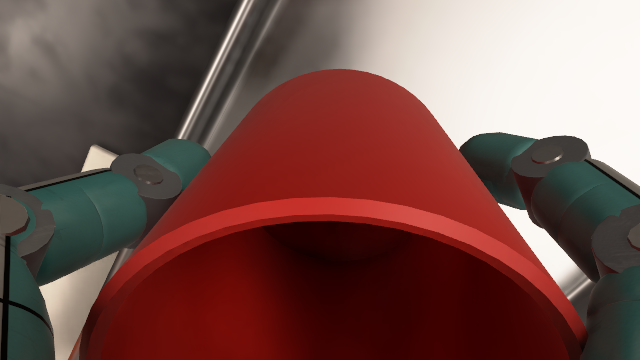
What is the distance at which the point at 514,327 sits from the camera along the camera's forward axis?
0.09 m

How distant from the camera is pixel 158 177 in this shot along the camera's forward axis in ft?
0.33

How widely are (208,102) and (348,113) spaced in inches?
4.42

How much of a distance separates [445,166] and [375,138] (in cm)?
1.3

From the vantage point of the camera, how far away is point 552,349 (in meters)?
0.07

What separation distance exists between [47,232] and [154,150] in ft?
0.14

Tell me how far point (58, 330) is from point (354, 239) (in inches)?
10.59

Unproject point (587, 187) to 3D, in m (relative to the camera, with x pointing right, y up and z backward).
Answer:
(0.051, -0.001, -0.083)

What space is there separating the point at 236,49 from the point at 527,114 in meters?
0.16

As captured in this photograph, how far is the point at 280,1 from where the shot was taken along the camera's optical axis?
20.4 centimetres

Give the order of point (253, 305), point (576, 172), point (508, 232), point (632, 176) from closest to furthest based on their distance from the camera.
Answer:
1. point (508, 232)
2. point (576, 172)
3. point (253, 305)
4. point (632, 176)

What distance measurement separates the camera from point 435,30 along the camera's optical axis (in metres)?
0.21

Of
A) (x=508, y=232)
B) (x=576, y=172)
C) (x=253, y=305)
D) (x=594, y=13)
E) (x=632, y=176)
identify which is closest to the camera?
(x=508, y=232)

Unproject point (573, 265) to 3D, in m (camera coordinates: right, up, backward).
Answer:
(0.165, -0.056, -0.280)

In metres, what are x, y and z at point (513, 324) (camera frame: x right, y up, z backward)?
(0.041, -0.031, -0.092)

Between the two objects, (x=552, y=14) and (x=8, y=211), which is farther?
(x=552, y=14)

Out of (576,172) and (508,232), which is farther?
(576,172)

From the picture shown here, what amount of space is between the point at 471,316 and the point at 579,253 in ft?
0.13

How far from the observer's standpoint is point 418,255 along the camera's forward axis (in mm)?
150

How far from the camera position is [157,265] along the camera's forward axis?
0.199 feet

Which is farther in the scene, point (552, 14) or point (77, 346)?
point (77, 346)

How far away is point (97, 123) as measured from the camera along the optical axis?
243 mm

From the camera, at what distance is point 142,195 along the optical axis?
0.09m
